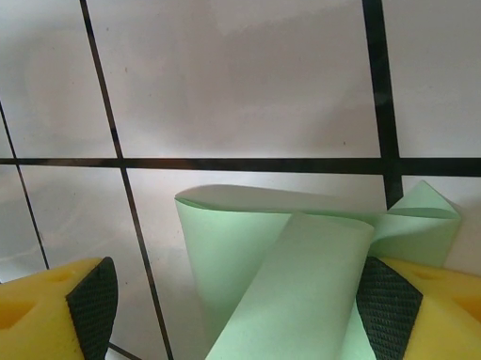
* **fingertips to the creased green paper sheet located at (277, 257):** 0.010 metres
